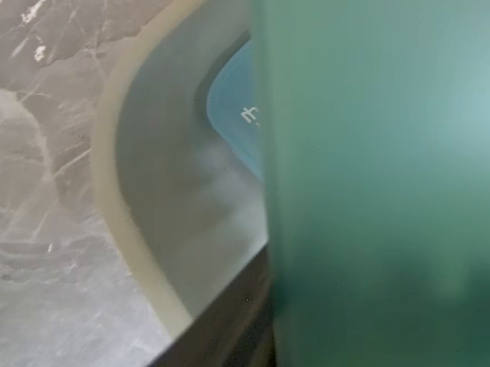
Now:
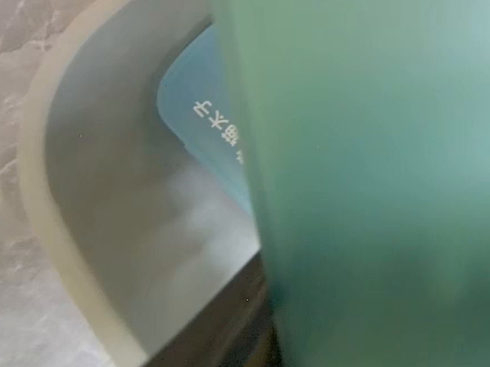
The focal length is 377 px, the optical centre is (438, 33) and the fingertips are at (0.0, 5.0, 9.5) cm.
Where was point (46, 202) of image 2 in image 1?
[119, 205]
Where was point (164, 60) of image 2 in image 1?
[213, 68]
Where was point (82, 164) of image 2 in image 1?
[147, 169]
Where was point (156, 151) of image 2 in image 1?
[205, 154]
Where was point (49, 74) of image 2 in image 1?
[118, 84]
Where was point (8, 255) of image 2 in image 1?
[64, 254]
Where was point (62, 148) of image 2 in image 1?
[129, 154]
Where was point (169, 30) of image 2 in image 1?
[218, 39]
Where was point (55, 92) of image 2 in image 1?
[124, 101]
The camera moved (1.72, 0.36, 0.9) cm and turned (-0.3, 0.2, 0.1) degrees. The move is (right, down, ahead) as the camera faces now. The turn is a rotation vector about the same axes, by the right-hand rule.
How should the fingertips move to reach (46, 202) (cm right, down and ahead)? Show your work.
Match in image 1: (119, 205)
Lens distortion: small
Corrected for the turn = (119, 205) rotated by (0.3, -0.2, -0.1) degrees = (118, 204)
Parallax in x = 118 − 46 = 72 px
Pixels from centre = 118 − 438 = -320 px
Depth = (focal length × move right − pixels from centre × move ahead) / parallax = (377 × 1.72 − (-320) × 0.9) / 72 = (648.44 − (-288)) / 72 = 936.44 / 72 = 13.0 cm
Right of the camera ≈ -13.6 cm
Down from the camera ≈ 5.5 cm
Offset = (right, down, depth) − fingertips = (-13.6, 5.5, 13.0) − (0.0, 5.0, 9.5) = (-13.6, 0.5, 3.5) cm
Between the fingers? no
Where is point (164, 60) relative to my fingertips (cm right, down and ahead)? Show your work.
Match in image 1: (213, 68)
Lens distortion: small
Corrected for the turn = (213, 68) rotated by (0.3, -0.2, -0.1) degrees = (211, 66)
Parallax in x = 211 − 164 = 47 px
Pixels from centre = 211 − 438 = -227 px
Depth = (focal length × move right − pixels from centre × move ahead) / parallax = (377 × 1.72 − (-227) × 0.9) / 47 = (648.44 − (-204.3)) / 47 = 852.74 / 47 = 18.1 cm
Right of the camera = (x − centre x) × depth / focal length = (164 − 438) × 18.1 / 377 = -13.2 cm
Down from the camera = (y − centre y) × depth / focal length = (60 − 33) × 18.1 / 377 = 1.3 cm
Offset = (right, down, depth) − fingertips = (-13.2, 1.3, 18.1) − (0.0, 5.0, 9.5) = (-13.2, -3.7, 8.6) cm
Between the fingers? no
